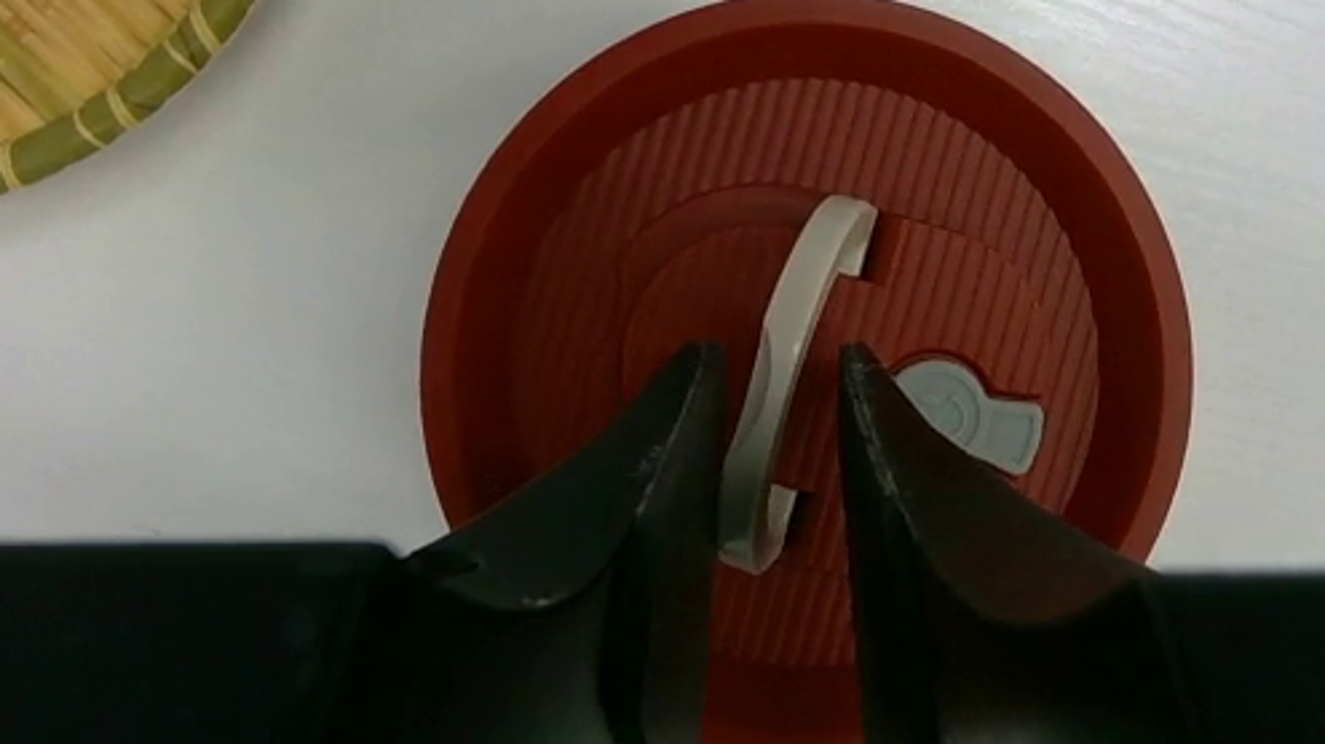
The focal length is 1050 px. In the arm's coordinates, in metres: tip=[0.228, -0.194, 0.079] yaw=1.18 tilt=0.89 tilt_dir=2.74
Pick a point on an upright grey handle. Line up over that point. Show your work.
Upright grey handle: at (807, 303)
Going straight down, the gripper lands at: (772, 371)
Offset right in the picture ≈ 0.006 m
Offset up in the picture ≈ 0.010 m
Picture right, in the arm's axes = (cos(yaw), sin(yaw)) = (cos(1.18), sin(1.18)) = (0.381, 0.925)
Picture up, in the arm's axes = (-sin(yaw), cos(yaw)) = (-0.925, 0.381)
Move = offset right × picture right + offset up × picture up = 0.006 × (0.381, 0.925) + 0.010 × (-0.925, 0.381) = (-0.007, 0.009) m
New position = tip + move = (0.228, -0.194) + (-0.007, 0.009) = (0.221, -0.185) m
Length of the move = √((-0.007)² + 0.009²) = 0.011 m
Lined up already (within 0.02 m)? 0.011 < 0.02, so yes
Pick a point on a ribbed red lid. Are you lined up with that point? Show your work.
Ribbed red lid: at (566, 290)
Going straight down, the gripper lands at: (772, 371)
Offset right in the picture ≈ -0.031 m
Offset up in the picture ≈ 0.011 m
Picture right, in the arm's axes = (cos(yaw), sin(yaw)) = (cos(1.18), sin(1.18)) = (0.381, 0.925)
Picture up, in the arm's axes = (-sin(yaw), cos(yaw)) = (-0.925, 0.381)
Move = offset right × picture right + offset up × picture up = -0.031 × (0.381, 0.925) + 0.011 × (-0.925, 0.381) = (-0.022, -0.024) m
New position = tip + move = (0.228, -0.194) + (-0.022, -0.024) = (0.206, -0.218) m
Length of the move = √((-0.022)² + (-0.024)²) = 0.033 m
Lined up (within 0.02 m)? 0.033 ≥ 0.02, so no
